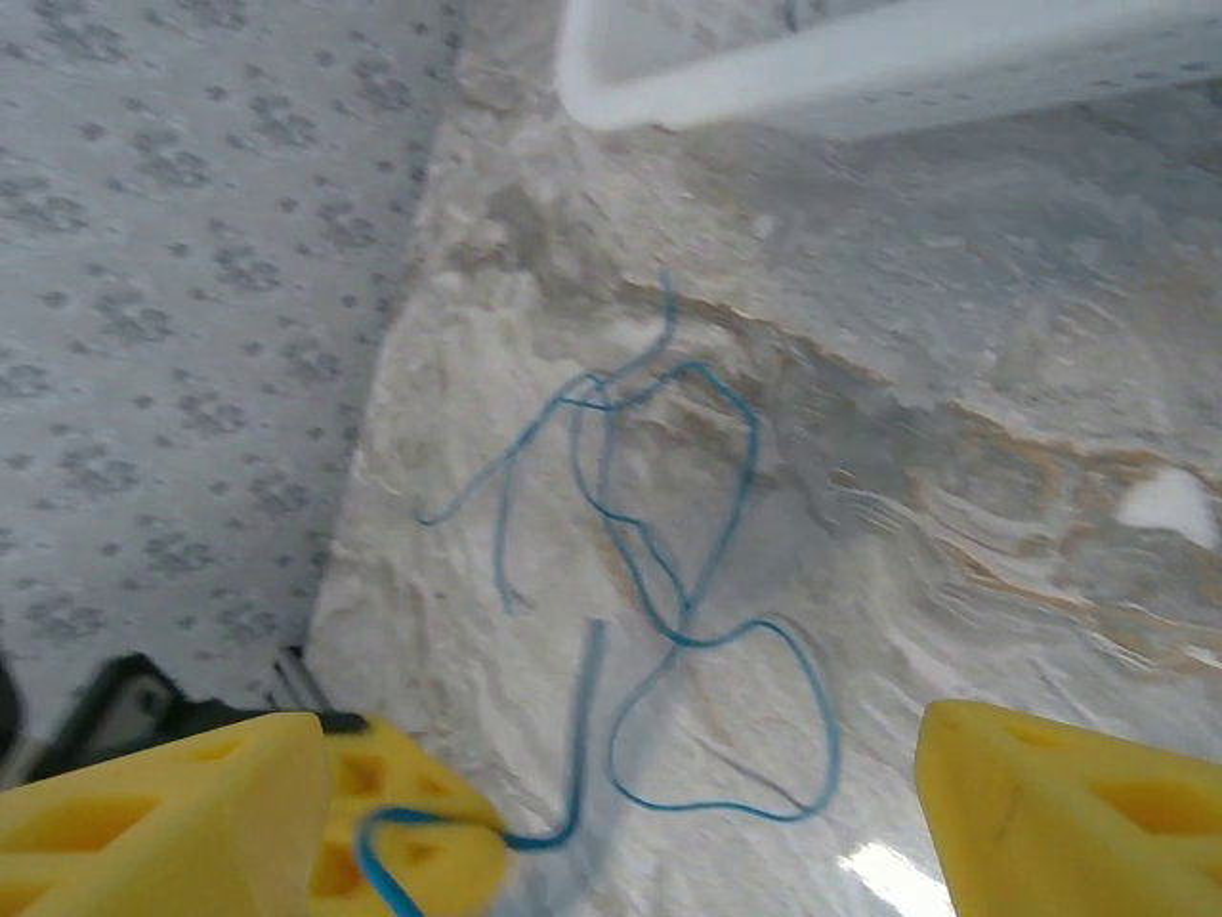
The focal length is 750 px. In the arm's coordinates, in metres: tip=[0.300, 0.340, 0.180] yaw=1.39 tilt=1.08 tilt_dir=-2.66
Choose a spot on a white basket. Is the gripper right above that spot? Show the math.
White basket: pixel (909, 65)
Going straight down, the gripper lands at: (1085, 715)
Error right in the picture ≈ 0.029 m, ignoring height (the point only appears left of the landing spot because of the viewpoint)
Error up in the picture ≈ 0.123 m
Picture right, in the arm's axes = (cos(yaw), sin(yaw)) = (cos(1.39), sin(1.39)) = (0.180, 0.984)
Picture up, in the arm's axes = (-sin(yaw), cos(yaw)) = (-0.984, 0.180)
Move = error right × picture right + error up × picture up = 0.029 × (0.180, 0.984) + 0.123 × (-0.984, 0.180) = (-0.116, 0.051) m
Goal = tip + move = (0.300, 0.340) + (-0.116, 0.051) = (0.184, 0.391) m
Length of the move = √((-0.116)² + 0.051²) = 0.127 m
Lined up (within 0.02 m)? 0.127 ≥ 0.02, so no
